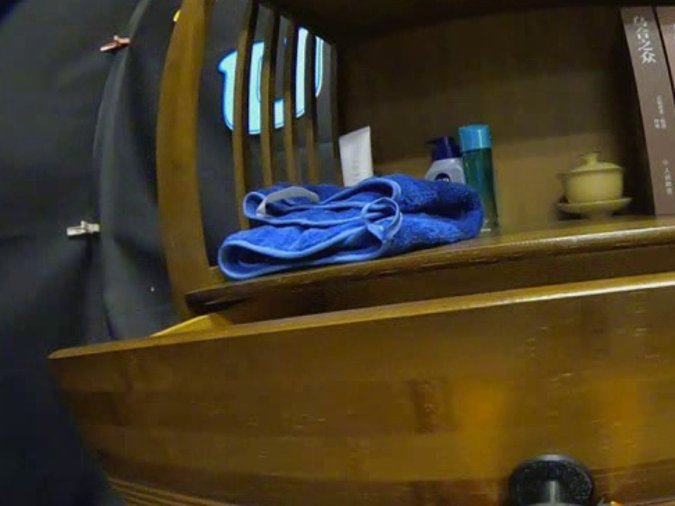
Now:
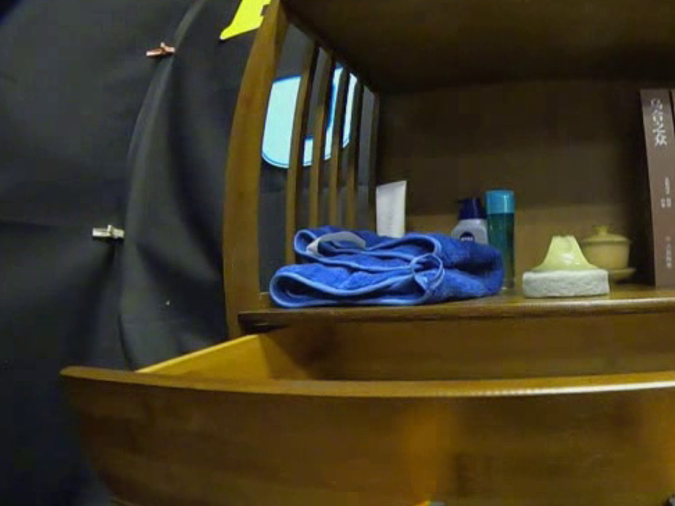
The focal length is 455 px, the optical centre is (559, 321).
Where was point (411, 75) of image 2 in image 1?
[367, 20]
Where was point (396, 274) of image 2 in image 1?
[350, 226]
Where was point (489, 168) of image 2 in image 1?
[461, 108]
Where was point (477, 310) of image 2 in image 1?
[444, 257]
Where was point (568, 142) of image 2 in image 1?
[546, 72]
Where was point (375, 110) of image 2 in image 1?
[332, 62]
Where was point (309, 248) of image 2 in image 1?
[258, 210]
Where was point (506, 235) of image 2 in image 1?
[484, 173]
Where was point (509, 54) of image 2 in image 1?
out of view
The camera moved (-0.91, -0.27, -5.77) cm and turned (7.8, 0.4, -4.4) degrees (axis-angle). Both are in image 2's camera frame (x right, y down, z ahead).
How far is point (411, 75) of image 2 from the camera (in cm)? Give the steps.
In image 1: (367, 20)
Lens distortion: too large to triangulate
Depth by eye ≈ 55.7 cm
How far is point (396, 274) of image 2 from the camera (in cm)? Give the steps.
In image 1: (350, 226)
Lens distortion: too large to triangulate
Depth by eye ≈ 34.5 cm
